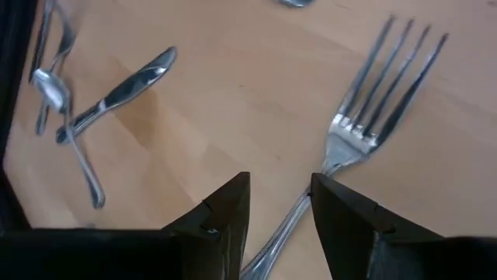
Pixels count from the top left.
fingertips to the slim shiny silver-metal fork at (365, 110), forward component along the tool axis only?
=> 0.03 metres.
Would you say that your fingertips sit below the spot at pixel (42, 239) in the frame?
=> No.
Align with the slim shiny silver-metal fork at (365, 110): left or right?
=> Right.
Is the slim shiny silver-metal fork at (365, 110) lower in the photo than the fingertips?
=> No.
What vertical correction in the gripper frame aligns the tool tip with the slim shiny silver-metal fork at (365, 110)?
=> Up: 0.03 metres.
